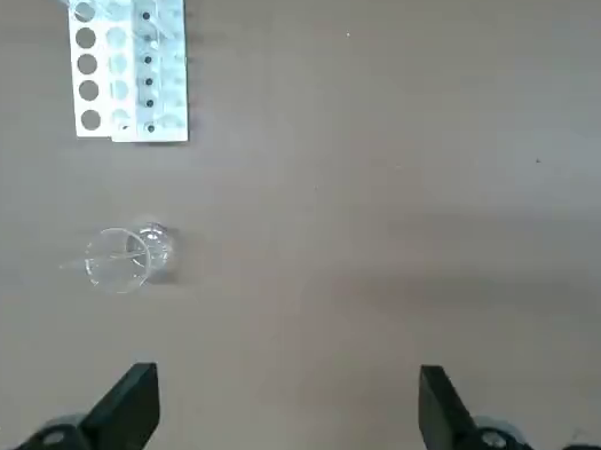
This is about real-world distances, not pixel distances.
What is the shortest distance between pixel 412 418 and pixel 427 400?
56.4 cm

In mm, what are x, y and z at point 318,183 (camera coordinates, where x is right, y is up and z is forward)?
(25, 55, 600)

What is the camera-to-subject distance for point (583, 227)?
59.2 centimetres

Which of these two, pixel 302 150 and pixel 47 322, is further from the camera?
pixel 47 322

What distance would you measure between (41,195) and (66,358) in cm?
23.5

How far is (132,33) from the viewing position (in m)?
0.495

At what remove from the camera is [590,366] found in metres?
0.611

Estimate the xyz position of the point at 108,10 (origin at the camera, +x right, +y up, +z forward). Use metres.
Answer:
(-0.209, 0.234, 0.489)

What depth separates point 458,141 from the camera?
0.587 metres

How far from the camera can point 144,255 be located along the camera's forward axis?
620mm

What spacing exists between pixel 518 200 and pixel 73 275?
0.622m

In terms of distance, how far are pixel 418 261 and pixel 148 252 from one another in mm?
365

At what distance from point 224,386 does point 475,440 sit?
0.591 meters

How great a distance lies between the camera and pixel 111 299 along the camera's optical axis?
630 millimetres

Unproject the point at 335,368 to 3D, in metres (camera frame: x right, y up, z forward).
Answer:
(0.050, -0.203, 0.626)

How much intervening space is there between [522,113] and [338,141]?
0.815 ft

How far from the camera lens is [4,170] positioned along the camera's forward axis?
617 millimetres

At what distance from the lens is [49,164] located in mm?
613

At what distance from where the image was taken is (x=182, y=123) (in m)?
0.593
